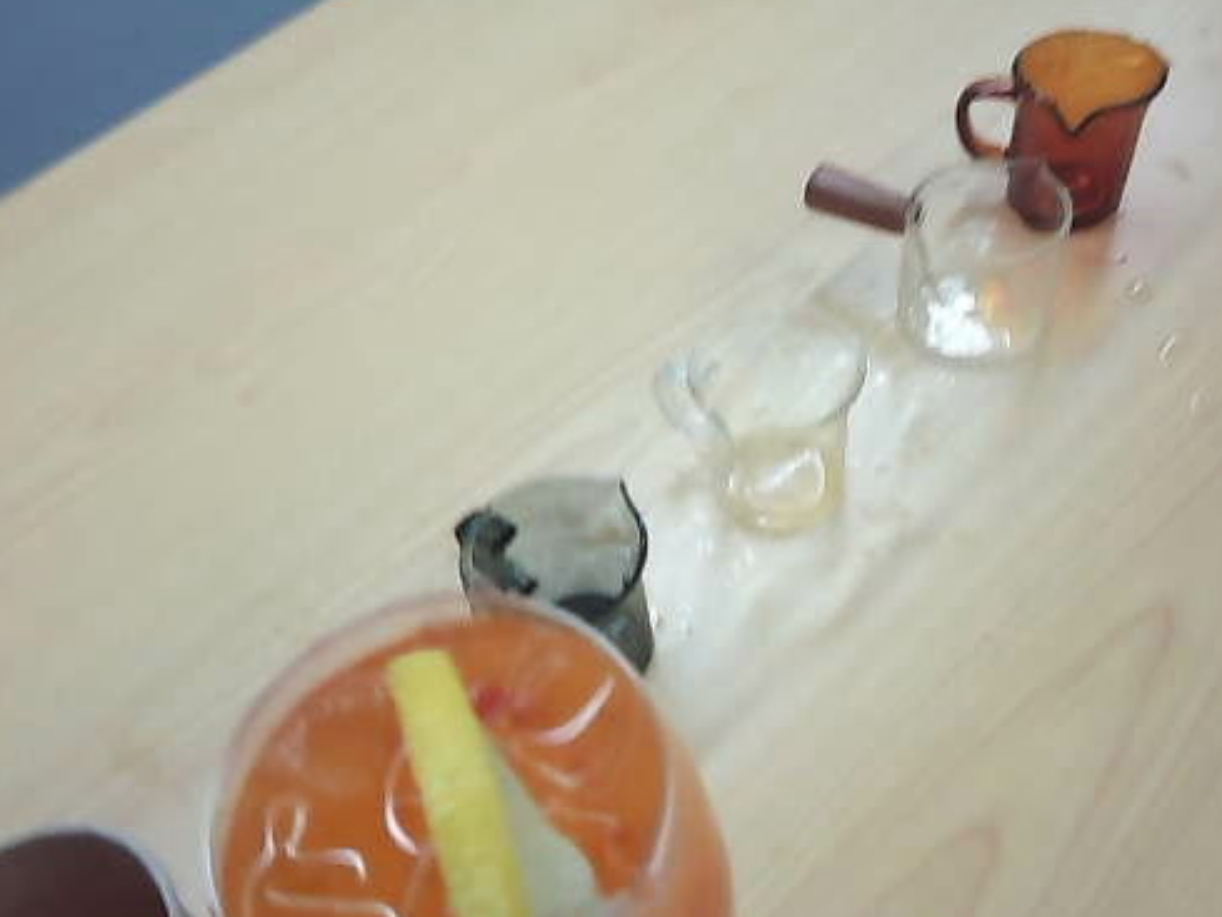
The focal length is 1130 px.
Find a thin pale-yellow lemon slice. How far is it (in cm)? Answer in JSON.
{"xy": [446, 740], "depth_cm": 10.1}
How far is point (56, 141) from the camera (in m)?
0.614
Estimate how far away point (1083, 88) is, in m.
0.479
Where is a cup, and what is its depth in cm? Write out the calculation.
Pixel: (1078, 86)
Endpoints: (973, 82), (1136, 144)
Size in pixels = √((1136 - 973)² + (144 - 82)²) = 174 px
Real size ≈ 7.2 cm
Distance from the camera = focal length · real size / size in pixels = 1130 · 7.2 / 174 = 46.8 cm
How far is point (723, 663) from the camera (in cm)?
39.0
